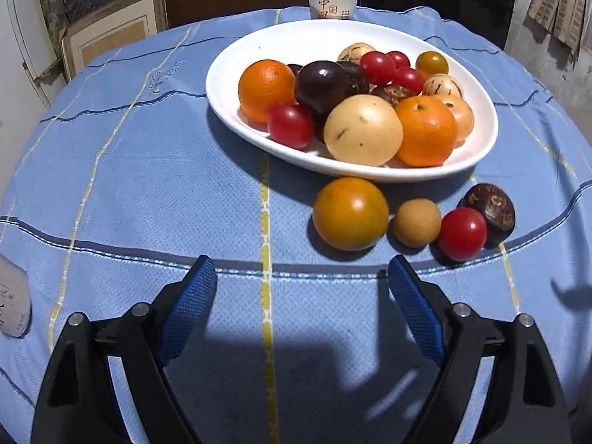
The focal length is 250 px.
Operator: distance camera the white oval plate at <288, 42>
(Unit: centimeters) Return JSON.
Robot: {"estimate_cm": 24.9}
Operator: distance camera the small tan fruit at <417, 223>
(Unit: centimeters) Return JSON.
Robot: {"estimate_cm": 11.8}
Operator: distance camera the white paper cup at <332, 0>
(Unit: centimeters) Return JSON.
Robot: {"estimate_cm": 23.9}
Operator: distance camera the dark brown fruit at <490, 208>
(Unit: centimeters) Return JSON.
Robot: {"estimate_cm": 12.3}
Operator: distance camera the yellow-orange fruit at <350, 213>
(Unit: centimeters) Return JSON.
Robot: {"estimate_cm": 11.0}
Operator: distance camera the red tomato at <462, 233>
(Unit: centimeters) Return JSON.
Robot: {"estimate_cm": 11.0}
